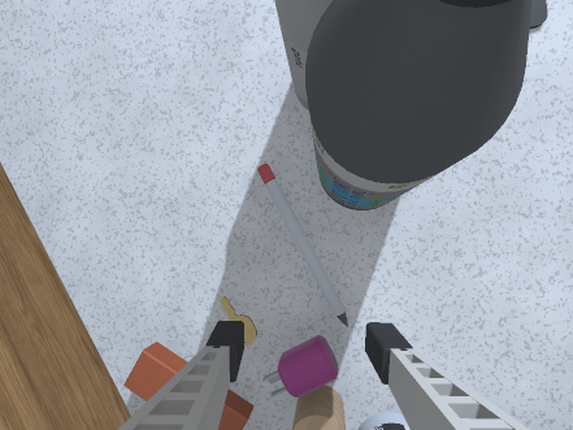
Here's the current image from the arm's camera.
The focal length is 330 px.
How far would my fingertips travel in a straight line to get to point (x=64, y=35)?
A: 32.1cm
B: 61.5cm
C: 225.7cm
D: 117.8cm
Answer: A: 32.1cm
Quick one: lateral offset from the jaws to the key at (x=250, y=324)?
A: left by 3.5cm
B: right by 3.5cm
Answer: A: left by 3.5cm
The gripper needs to line up with the cylinder at (x=320, y=429); what side-to-side move does that take (centimetres)?
Answer: Right by 1.5cm.
